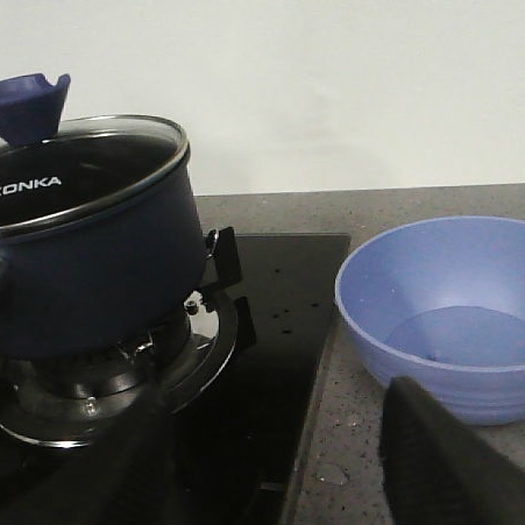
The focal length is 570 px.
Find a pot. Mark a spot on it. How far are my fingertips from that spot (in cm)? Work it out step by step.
Where the fingertips would meet: pixel (283, 422), depth ~ 11.7 cm
Pot: pixel (57, 235), depth ~ 27.8 cm
Ahead = object depth - fingertip depth = 27.8 - 11.7 = 16.1 cm
Right of the fingertips ~ -10.9 cm
Down from the fingertips ~ -4.7 cm
Straight-line distance = sqrt(ahead**2 + right**2 + down**2) = sqrt(16.1**2 + (-10.9)**2 + (-4.7)**2) = 20.0 cm
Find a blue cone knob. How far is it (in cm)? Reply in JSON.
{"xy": [21, 107], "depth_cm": 30.9}
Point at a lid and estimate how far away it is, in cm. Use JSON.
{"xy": [34, 198], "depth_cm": 28.5}
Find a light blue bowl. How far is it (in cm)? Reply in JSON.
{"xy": [499, 311], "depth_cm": 38.0}
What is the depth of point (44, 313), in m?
0.297
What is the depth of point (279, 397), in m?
0.355
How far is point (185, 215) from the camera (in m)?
0.329
